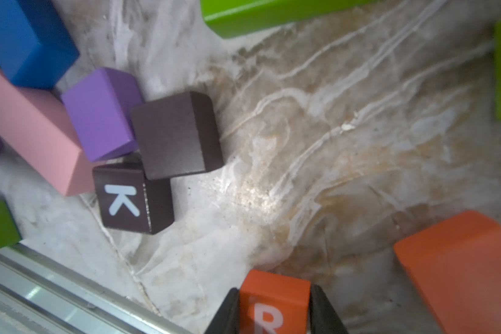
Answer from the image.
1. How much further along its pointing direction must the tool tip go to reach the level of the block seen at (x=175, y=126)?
0.016 m
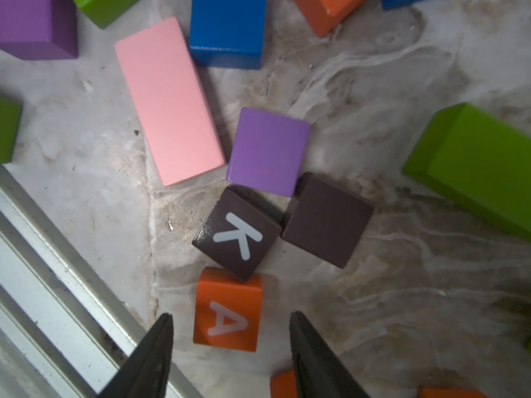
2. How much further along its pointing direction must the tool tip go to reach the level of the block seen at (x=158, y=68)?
0.041 m
